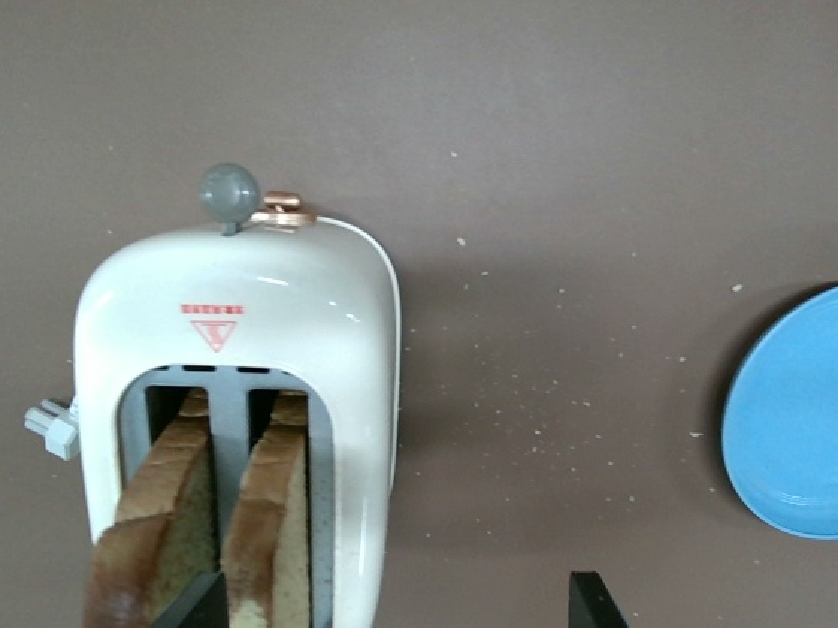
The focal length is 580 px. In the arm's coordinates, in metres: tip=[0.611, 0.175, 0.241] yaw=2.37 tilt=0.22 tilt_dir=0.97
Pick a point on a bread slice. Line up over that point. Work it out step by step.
Bread slice: pixel (268, 542)
Where the gripper would land: (407, 347)
Gap right in the picture ~ -0.045 m
Gap up in the picture ~ -0.004 m
Picture right, in the arm's axes = (cos(yaw), sin(yaw)) = (cos(2.37), sin(2.37)) = (-0.717, 0.697)
Picture up, in the arm's axes = (-sin(yaw), cos(yaw)) = (-0.697, -0.717)
Move = gap right * picture right + gap up * picture up = -0.045 * (-0.717, 0.697) + (-0.004) * (-0.697, -0.717) = (0.035, -0.028) m
Target = tip + move = (0.611, 0.175) + (0.035, -0.028) = (0.646, 0.147) m
Length of the move = sqrt(0.035**2 + (-0.028)**2) = 0.045 m
Lined up before moving (within 0.02 m)? 0.045 >= 0.02, so no
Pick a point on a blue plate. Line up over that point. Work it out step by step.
Blue plate: pixel (817, 402)
Where the gripper would land: (407, 347)
Gap right in the picture ~ 0.301 m
Gap up in the picture ~ -0.050 m
Picture right, in the arm's axes = (cos(yaw), sin(yaw)) = (cos(2.37), sin(2.37)) = (-0.717, 0.697)
Picture up, in the arm's axes = (-sin(yaw), cos(yaw)) = (-0.697, -0.717)
Move = gap right * picture right + gap up * picture up = 0.301 * (-0.717, 0.697) + (-0.050) * (-0.697, -0.717) = (-0.181, 0.246) m
Target = tip + move = (0.611, 0.175) + (-0.181, 0.246) = (0.430, 0.421) m
Length of the move = sqrt((-0.181)**2 + 0.246**2) = 0.305 m
Lined up before moving (within 0.02 m)? 0.305 >= 0.02, so no
